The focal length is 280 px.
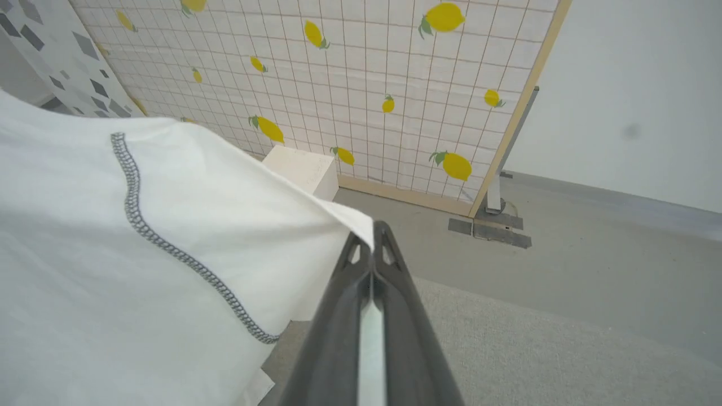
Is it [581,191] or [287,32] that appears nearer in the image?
[287,32]

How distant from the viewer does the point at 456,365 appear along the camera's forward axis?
317 millimetres

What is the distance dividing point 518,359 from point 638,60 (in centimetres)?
71.9

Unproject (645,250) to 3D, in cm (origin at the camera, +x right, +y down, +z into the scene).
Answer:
(84.5, 14.2, 79.6)

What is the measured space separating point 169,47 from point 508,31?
2.821 feet

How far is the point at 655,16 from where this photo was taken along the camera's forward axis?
1.728 ft

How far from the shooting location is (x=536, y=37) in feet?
1.597

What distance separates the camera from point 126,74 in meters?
0.904

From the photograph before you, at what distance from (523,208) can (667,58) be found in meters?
0.496

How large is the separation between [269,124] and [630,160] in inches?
41.77

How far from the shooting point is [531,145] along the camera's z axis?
2.725 ft

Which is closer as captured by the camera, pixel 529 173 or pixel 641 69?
pixel 641 69

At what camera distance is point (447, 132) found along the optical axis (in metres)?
0.687

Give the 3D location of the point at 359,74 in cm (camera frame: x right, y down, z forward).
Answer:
(-0.5, -29.8, 64.9)

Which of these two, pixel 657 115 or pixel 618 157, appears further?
pixel 618 157

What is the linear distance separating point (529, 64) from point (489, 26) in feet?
0.351

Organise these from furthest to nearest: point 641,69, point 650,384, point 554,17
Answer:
1. point 641,69
2. point 554,17
3. point 650,384

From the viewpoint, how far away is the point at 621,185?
82.7 centimetres

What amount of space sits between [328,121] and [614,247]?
92.1 cm

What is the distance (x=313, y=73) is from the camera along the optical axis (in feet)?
2.248

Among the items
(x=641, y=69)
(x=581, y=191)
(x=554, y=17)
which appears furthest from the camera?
(x=581, y=191)

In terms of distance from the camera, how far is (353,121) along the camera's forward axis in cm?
75.4

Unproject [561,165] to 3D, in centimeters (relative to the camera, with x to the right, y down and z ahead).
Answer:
(61.5, -11.3, 84.5)
